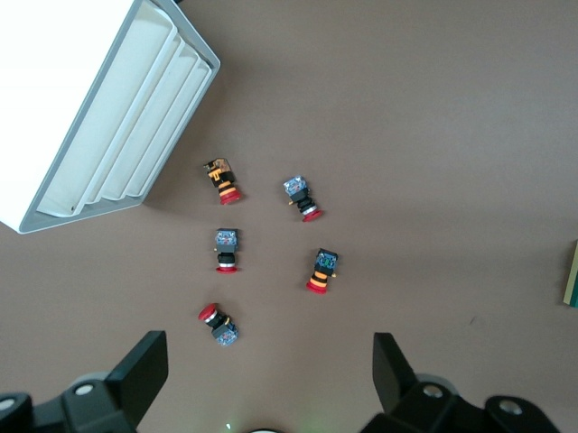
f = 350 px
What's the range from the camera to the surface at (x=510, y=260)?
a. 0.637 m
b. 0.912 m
a

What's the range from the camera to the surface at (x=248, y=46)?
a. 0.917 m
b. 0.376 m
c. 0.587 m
c

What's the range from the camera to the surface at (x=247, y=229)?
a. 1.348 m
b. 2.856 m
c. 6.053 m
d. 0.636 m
d

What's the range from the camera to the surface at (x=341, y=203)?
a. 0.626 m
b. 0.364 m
a

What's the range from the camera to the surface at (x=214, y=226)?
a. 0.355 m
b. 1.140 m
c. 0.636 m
c

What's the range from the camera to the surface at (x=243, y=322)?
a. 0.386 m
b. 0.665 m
b

